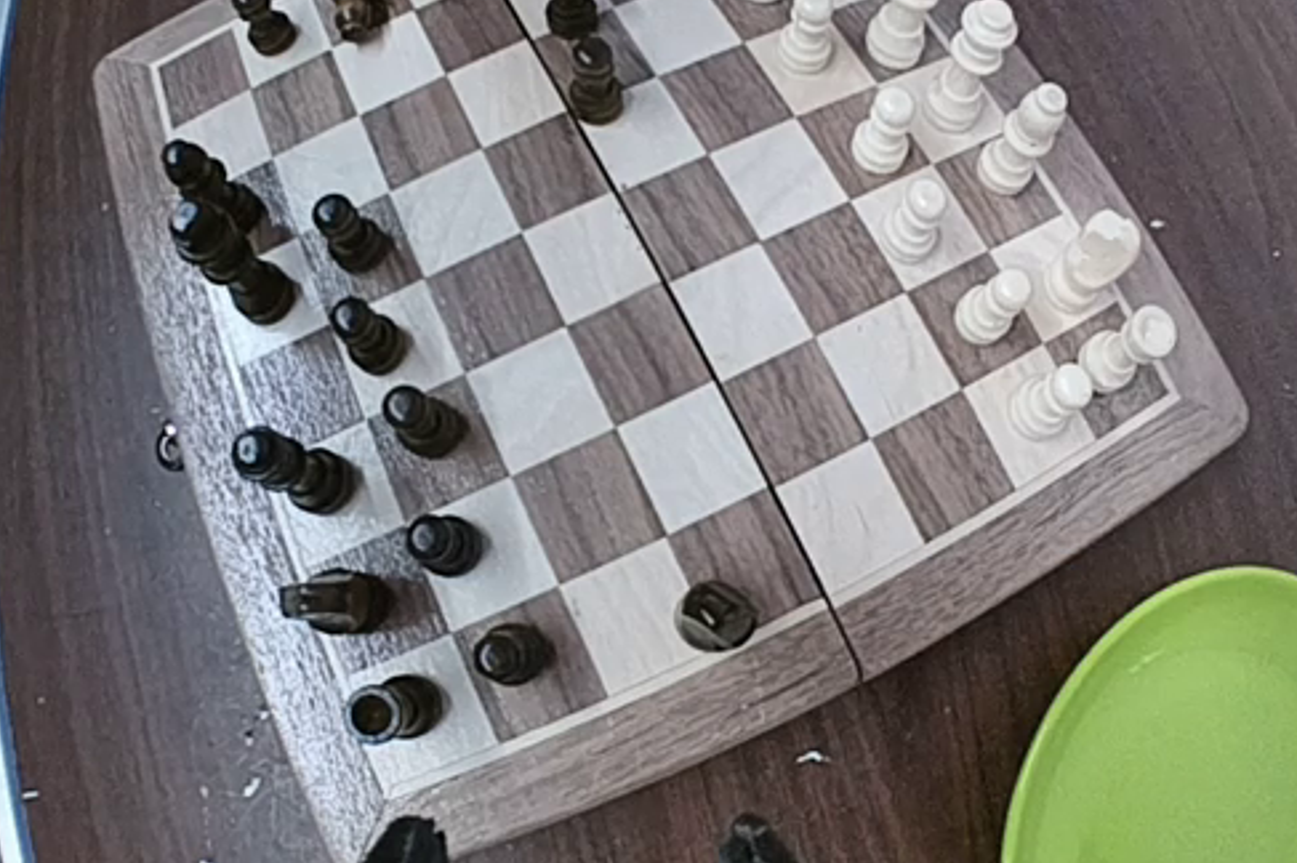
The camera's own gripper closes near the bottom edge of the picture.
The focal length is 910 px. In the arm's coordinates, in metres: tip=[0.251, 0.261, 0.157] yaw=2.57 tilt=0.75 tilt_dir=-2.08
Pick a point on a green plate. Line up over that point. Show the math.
Green plate: at (1202, 824)
Spot straight below the gripper: (611, 759)
Offset right in the picture ~ 0.176 m
Offset up in the picture ~ -0.044 m
Picture right, in the arm's axes = (cos(yaw), sin(yaw)) = (cos(2.57), sin(2.57)) = (-0.841, 0.541)
Picture up, in the arm's axes = (-sin(yaw), cos(yaw)) = (-0.541, -0.841)
Move = offset right * picture right + offset up * picture up = 0.176 * (-0.841, 0.541) + (-0.044) * (-0.541, -0.841) = (-0.124, 0.132) m
New position = tip + move = (0.251, 0.261) + (-0.124, 0.132) = (0.127, 0.393) m
Length of the move = sqrt((-0.124)**2 + 0.132**2) = 0.181 m
Lined up to begin with (within 0.02 m)? 0.181 >= 0.02, so no
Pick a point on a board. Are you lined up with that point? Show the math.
Board: at (693, 366)
Spot straight below the gripper: (611, 759)
Offset right in the picture ~ 0.024 m
Offset up in the picture ~ 0.099 m
Picture right, in the arm's axes = (cos(yaw), sin(yaw)) = (cos(2.57), sin(2.57)) = (-0.841, 0.541)
Picture up, in the arm's axes = (-sin(yaw), cos(yaw)) = (-0.541, -0.841)
Move = offset right * picture right + offset up * picture up = 0.024 * (-0.841, 0.541) + 0.099 * (-0.541, -0.841) = (-0.074, -0.070) m
New position = tip + move = (0.251, 0.261) + (-0.074, -0.070) = (0.177, 0.191) m
Length of the move = sqrt((-0.074)**2 + (-0.070)**2) = 0.102 m
Lined up (within 0.02 m)? 0.102 >= 0.02, so no
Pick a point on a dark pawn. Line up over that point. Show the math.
Dark pawn: at (374, 339)
Spot straight below the gripper: (611, 759)
Offset right in the picture ~ -0.057 m
Offset up in the picture ~ 0.105 m
Picture right, in the arm's axes = (cos(yaw), sin(yaw)) = (cos(2.57), sin(2.57)) = (-0.841, 0.541)
Picture up, in the arm's axes = (-sin(yaw), cos(yaw)) = (-0.541, -0.841)
Move = offset right * picture right + offset up * picture up = -0.057 * (-0.841, 0.541) + 0.105 * (-0.541, -0.841) = (-0.009, -0.119) m
New position = tip + move = (0.251, 0.261) + (-0.009, -0.119) = (0.242, 0.142) m
Length of the move = sqrt((-0.009)**2 + (-0.119)**2) = 0.119 m
Lined up to begin with (within 0.02 m)? 0.119 >= 0.02, so no
